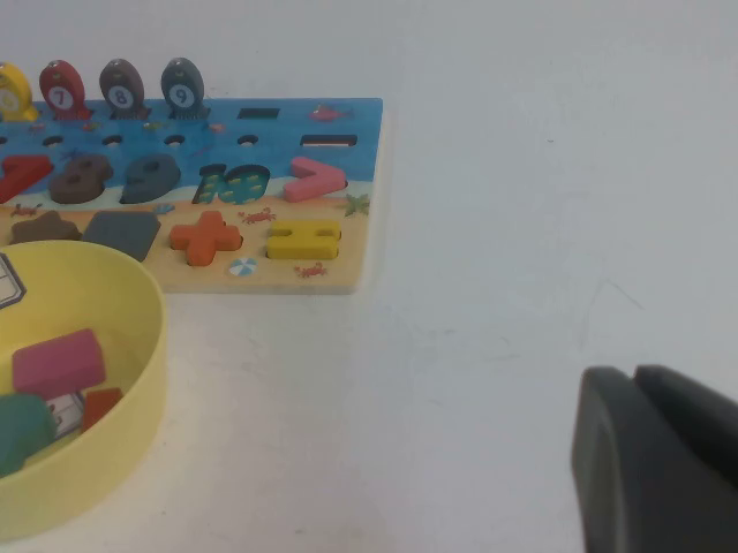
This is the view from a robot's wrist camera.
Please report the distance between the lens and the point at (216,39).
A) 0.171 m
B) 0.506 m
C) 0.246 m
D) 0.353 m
B
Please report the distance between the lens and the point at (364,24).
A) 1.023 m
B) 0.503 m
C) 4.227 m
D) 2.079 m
B
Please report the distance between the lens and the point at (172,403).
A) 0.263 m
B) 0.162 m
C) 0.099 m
A
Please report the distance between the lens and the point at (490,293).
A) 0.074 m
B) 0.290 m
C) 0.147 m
B
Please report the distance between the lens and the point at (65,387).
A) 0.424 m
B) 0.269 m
B
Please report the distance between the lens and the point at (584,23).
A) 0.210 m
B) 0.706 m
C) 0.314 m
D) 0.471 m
D
